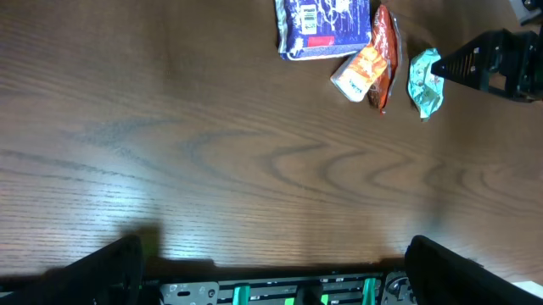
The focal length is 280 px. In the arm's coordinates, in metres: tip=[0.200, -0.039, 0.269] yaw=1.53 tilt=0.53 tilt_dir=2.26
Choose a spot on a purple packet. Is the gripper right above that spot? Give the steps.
Purple packet: pixel (325, 24)
Spot straight below the gripper: (183, 156)
Offset right in the image ≈ 0.168 m
Offset up in the image ≈ 0.169 m
Image right, in the arm's axes = (cos(yaw), sin(yaw)) = (cos(1.53), sin(1.53)) = (0.041, 0.999)
Image up, in the arm's axes = (-sin(yaw), cos(yaw)) = (-0.999, 0.041)
Move = offset right × image right + offset up × image up = 0.168 × (0.041, 0.999) + 0.169 × (-0.999, 0.041) = (-0.162, 0.175) m
Goal = tip + move = (0.200, -0.039) + (-0.162, 0.175) = (0.038, 0.136) m
Distance to move = √((-0.162)² + 0.175²) = 0.238 m
Lined up (within 0.02 m)? 0.238 ≥ 0.02, so no
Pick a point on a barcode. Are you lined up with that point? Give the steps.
Barcode: pixel (310, 15)
Spot straight below the gripper: (183, 156)
Offset right in the image ≈ 0.146 m
Offset up in the image ≈ 0.177 m
Image right, in the arm's axes = (cos(yaw), sin(yaw)) = (cos(1.53), sin(1.53)) = (0.041, 0.999)
Image up, in the arm's axes = (-sin(yaw), cos(yaw)) = (-0.999, 0.041)
Move = offset right × image right + offset up × image up = 0.146 × (0.041, 0.999) + 0.177 × (-0.999, 0.041) = (-0.171, 0.153) m
Goal = tip + move = (0.200, -0.039) + (-0.171, 0.153) = (0.029, 0.114) m
Distance to move = √((-0.171)² + 0.153²) = 0.229 m
Lined up (within 0.02 m)? 0.229 ≥ 0.02, so no
